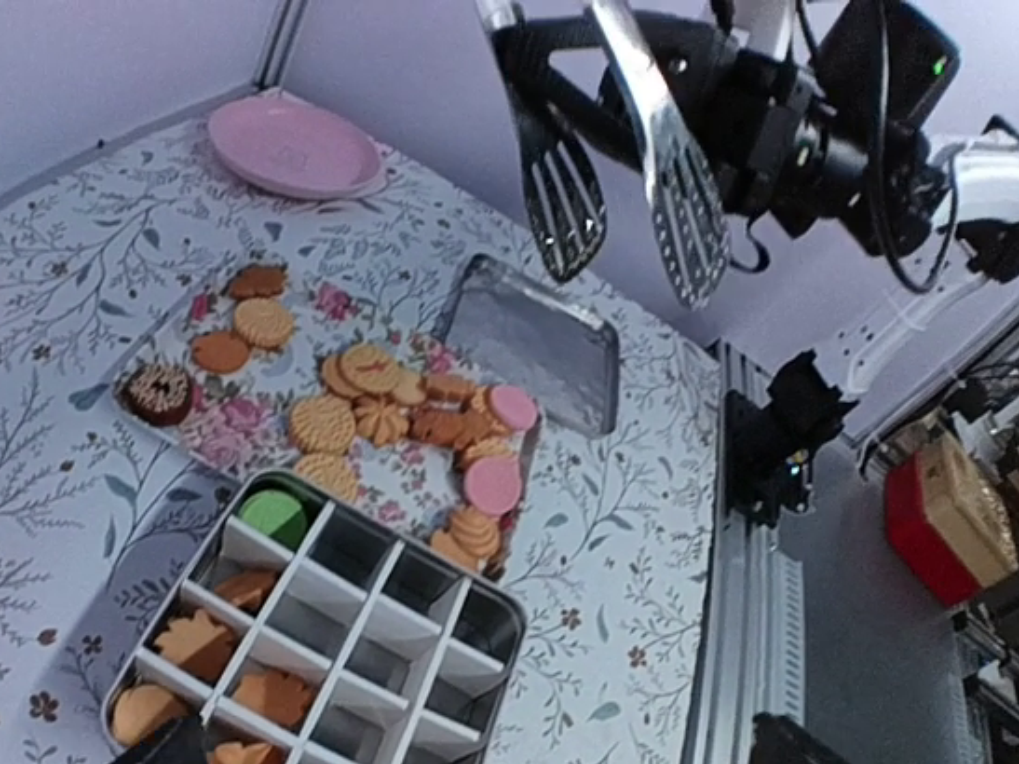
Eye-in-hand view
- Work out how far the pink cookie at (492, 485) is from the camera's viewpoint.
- 0.464m
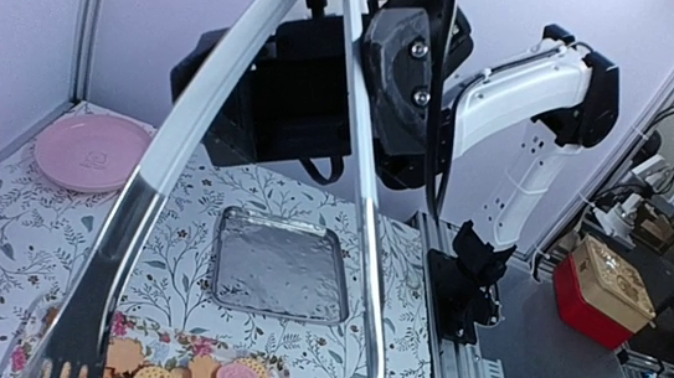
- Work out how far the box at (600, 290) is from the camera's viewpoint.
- 0.756m
